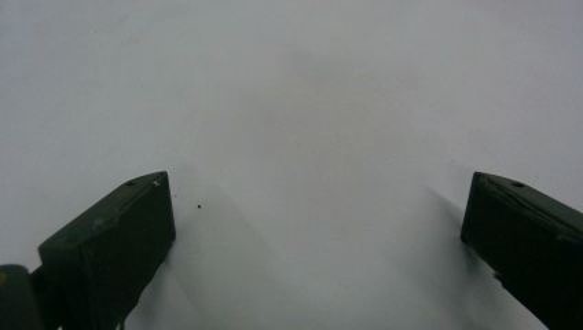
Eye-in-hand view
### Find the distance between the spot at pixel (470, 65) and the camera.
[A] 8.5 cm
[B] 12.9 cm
[B] 12.9 cm

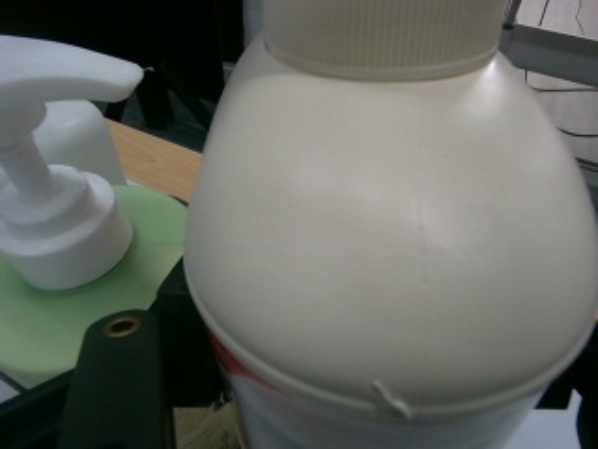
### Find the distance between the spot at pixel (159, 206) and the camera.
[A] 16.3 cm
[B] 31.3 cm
[A] 16.3 cm

